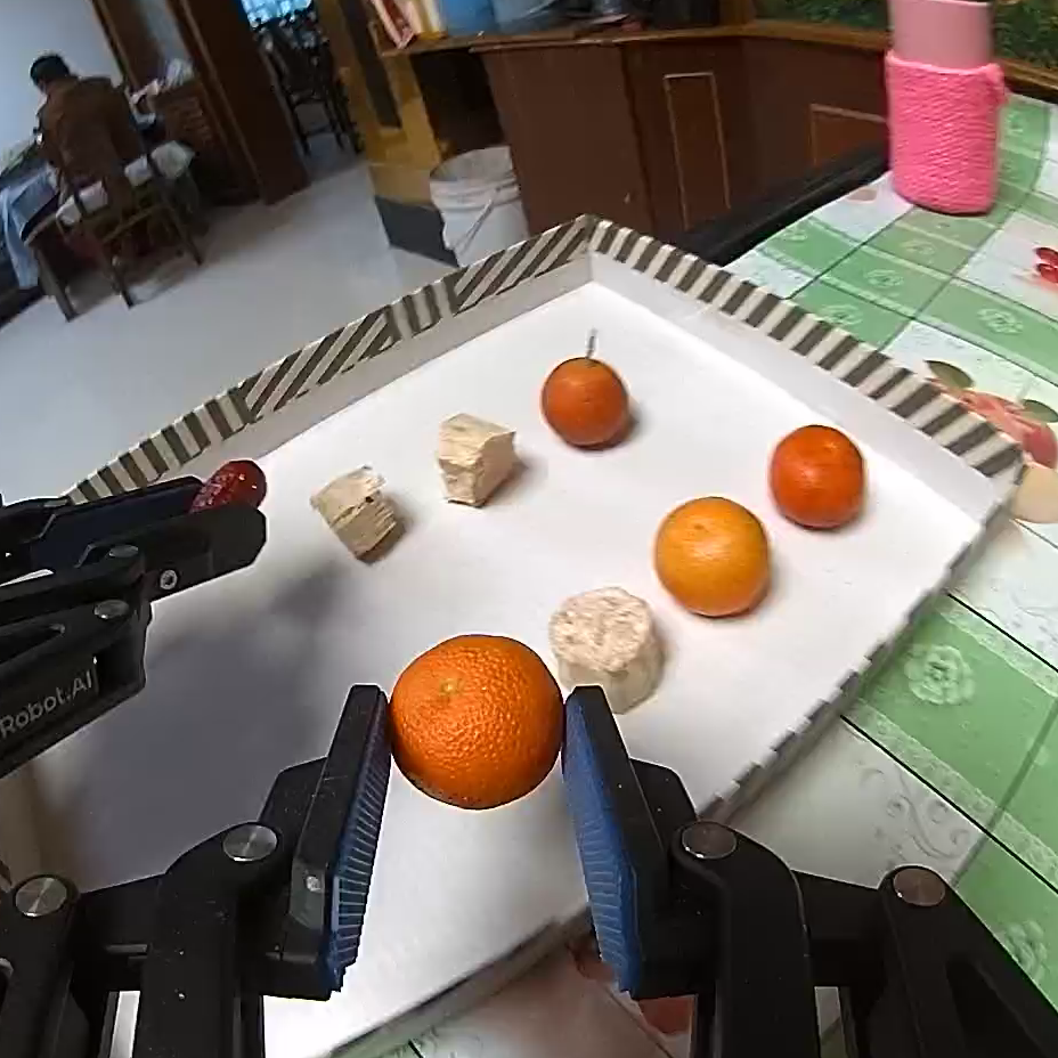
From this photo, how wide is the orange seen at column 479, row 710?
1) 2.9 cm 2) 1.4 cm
1
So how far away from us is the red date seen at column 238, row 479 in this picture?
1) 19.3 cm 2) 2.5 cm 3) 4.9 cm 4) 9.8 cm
1
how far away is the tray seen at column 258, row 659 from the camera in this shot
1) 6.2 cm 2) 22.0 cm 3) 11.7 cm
2
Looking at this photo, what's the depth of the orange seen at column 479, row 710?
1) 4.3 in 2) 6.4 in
1
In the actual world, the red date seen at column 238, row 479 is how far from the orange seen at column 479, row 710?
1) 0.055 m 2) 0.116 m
2
